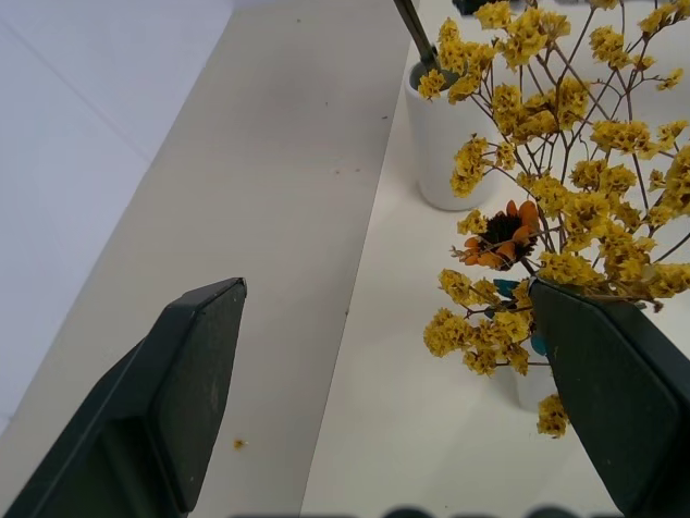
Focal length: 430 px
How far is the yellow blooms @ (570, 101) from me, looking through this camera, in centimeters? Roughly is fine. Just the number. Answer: 13
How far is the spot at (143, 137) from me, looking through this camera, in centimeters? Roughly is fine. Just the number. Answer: 67
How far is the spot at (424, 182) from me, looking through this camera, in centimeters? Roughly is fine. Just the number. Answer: 42
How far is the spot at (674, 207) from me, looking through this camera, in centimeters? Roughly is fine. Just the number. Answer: 11
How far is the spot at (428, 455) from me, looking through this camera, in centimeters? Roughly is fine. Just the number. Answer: 33
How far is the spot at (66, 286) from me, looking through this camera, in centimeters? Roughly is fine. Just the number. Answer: 56
